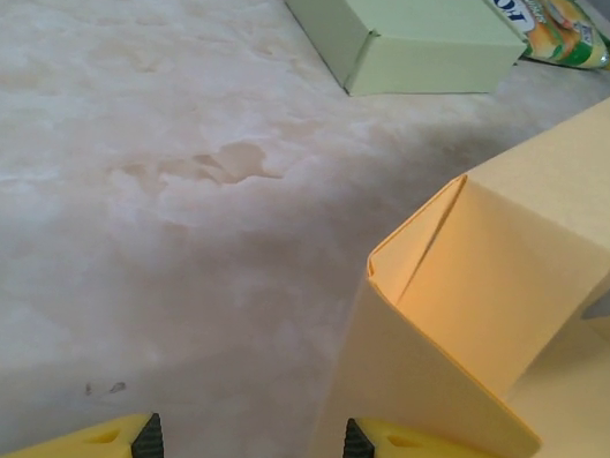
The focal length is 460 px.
Prompt: If someone blew on the paper box located at 480,288 from the side facing away from the middle of the photo, which way would it drift in the image, right or left?
Response: left

Prompt: If one arm comes in from the left edge of the photo and another from the right, which arm is nearer to the pale green box located at 436,43, left or right?
Response: right

Prompt: Would turning the camera right swing it away from or toward the paper box located at 480,288?
Response: toward

